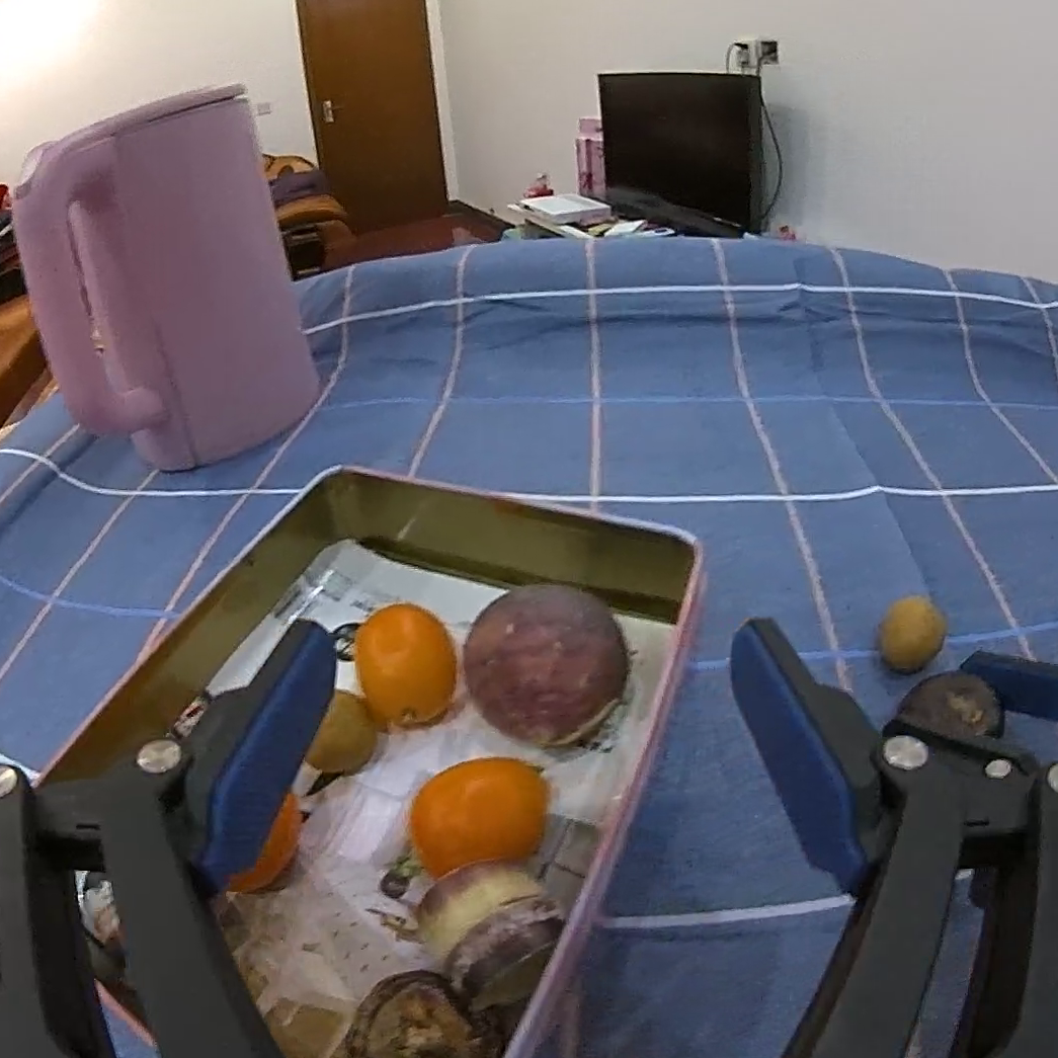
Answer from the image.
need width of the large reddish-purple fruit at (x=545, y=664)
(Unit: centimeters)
Looks like 4.8 cm.
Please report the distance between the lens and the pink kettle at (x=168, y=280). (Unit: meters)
Approximately 0.282 m.
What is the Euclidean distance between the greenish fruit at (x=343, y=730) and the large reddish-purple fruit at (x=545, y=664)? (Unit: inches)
About 2.7 in.
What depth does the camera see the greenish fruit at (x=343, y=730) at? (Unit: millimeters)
Somewhere near 171 mm.
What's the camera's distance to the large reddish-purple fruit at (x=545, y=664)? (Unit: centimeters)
16.0 cm, roughly.
